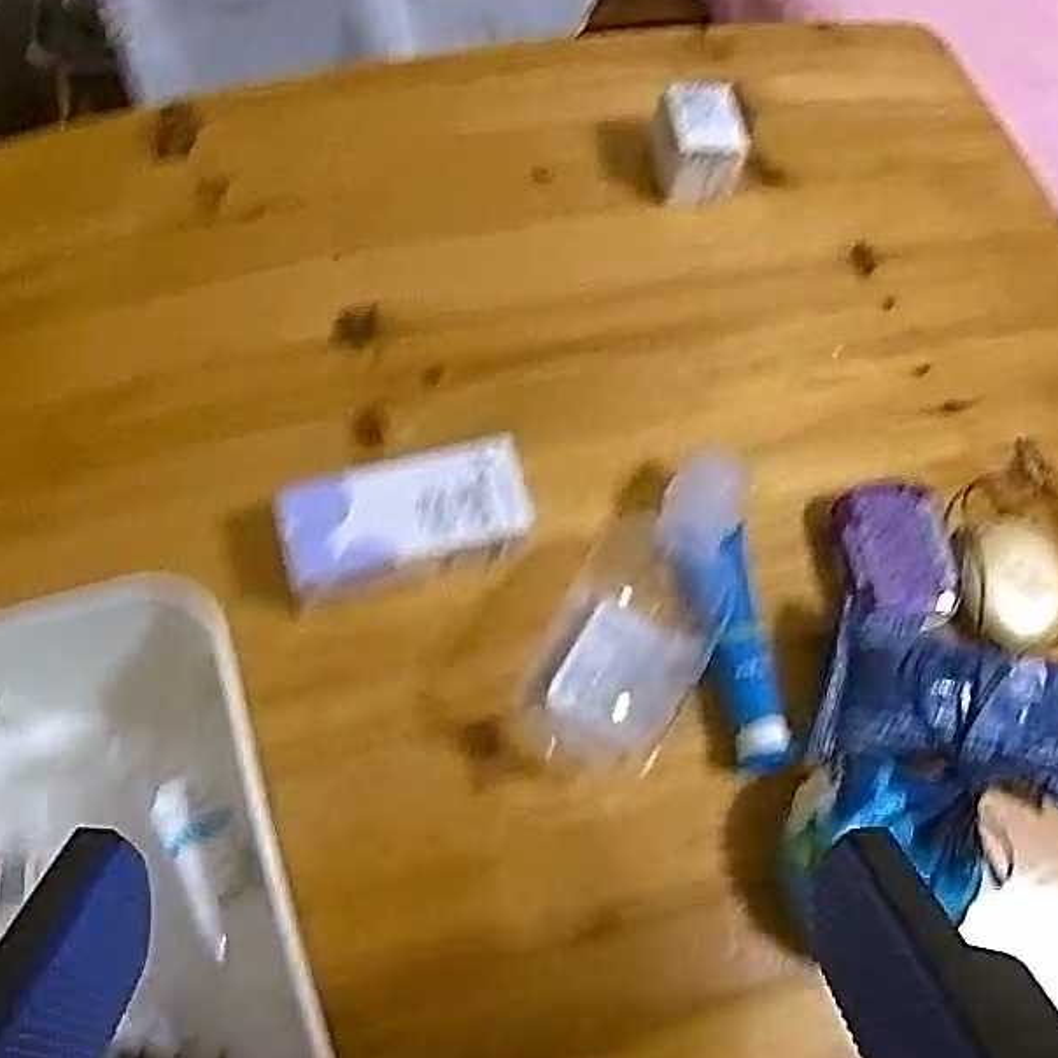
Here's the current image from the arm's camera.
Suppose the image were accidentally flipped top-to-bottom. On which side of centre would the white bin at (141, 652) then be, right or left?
Left.
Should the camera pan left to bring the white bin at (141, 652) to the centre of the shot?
Yes.
